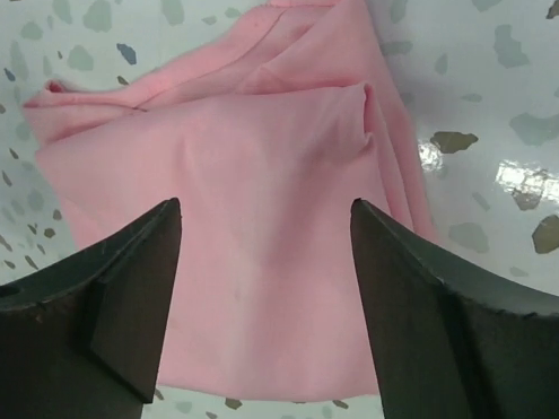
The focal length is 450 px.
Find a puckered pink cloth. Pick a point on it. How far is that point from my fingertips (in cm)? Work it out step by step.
Where the fingertips would meet: pixel (264, 210), depth ≈ 14.9 cm
Puckered pink cloth: pixel (276, 124), depth ≈ 18.8 cm
Forward = object depth - fingertip depth = 18.8 - 14.9 = 3.9 cm
Right of the fingertips ≈ 0.4 cm
Down from the fingertips ≈ -3.2 cm
Distance = √(forward² + right² + down²) = √(3.9² + 0.4² + (-3.2)²) = 5.1 cm
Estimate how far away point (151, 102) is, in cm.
25.8
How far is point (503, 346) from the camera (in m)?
0.053
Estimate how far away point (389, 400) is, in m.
0.105
